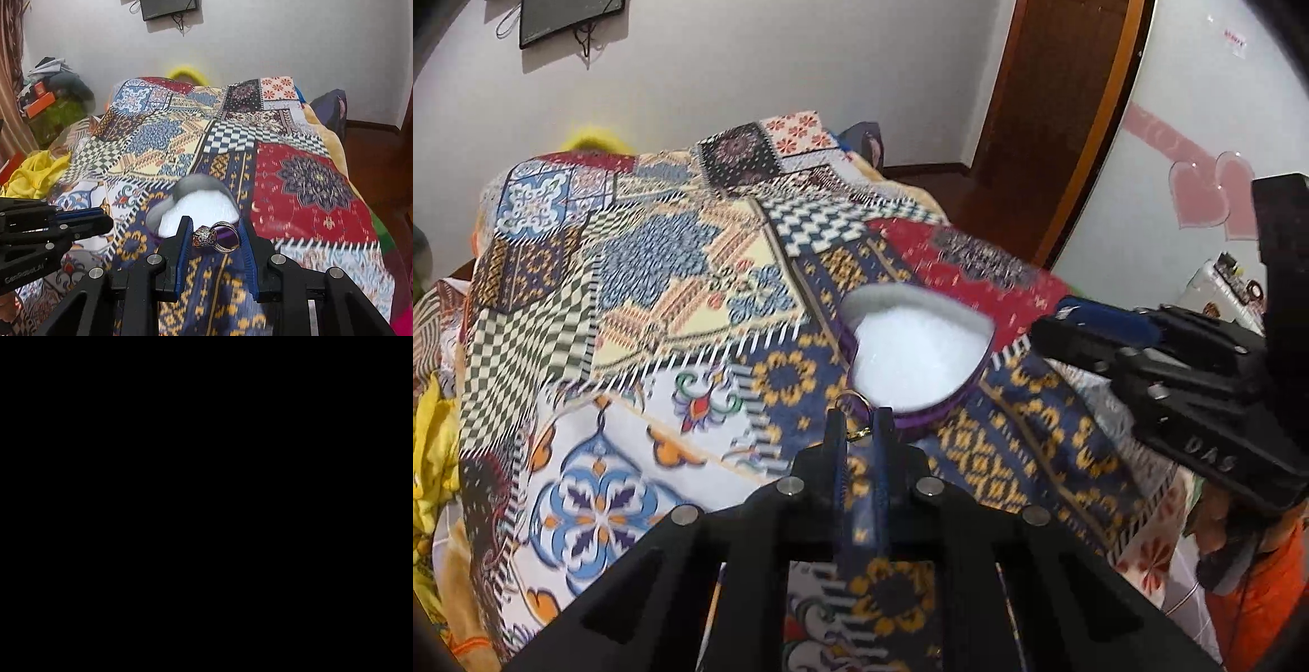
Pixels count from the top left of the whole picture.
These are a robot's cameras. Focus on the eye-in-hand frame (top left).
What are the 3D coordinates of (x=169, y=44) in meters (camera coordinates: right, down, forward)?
(-0.276, -0.903, 1.192)

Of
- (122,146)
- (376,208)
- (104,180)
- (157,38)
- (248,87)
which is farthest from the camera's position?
(157,38)

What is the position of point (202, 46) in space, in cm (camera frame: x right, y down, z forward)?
(-3.5, -85.9, 118.8)

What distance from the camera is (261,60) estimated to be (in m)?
1.191

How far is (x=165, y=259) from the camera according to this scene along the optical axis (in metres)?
0.078

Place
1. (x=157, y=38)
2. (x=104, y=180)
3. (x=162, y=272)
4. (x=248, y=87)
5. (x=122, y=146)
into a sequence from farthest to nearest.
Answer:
(x=157, y=38)
(x=248, y=87)
(x=122, y=146)
(x=104, y=180)
(x=162, y=272)

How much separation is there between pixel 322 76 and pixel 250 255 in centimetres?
156.1

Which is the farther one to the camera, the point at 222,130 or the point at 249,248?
the point at 222,130

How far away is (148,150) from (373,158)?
1.562 metres

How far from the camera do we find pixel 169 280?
0.069 m

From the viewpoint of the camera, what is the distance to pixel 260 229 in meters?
0.189

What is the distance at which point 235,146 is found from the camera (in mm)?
323

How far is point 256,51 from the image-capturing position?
3.773 feet

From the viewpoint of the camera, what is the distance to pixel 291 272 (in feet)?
0.213

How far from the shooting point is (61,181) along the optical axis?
1.259ft

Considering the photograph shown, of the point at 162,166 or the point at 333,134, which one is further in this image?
the point at 333,134

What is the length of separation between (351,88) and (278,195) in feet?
5.193

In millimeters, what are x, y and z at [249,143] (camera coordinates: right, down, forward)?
(72, -41, 321)

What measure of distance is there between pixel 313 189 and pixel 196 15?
1.366 metres

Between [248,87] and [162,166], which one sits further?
[248,87]

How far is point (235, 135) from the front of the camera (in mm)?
352

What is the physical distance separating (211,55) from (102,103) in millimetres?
1067

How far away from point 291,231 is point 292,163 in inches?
4.57
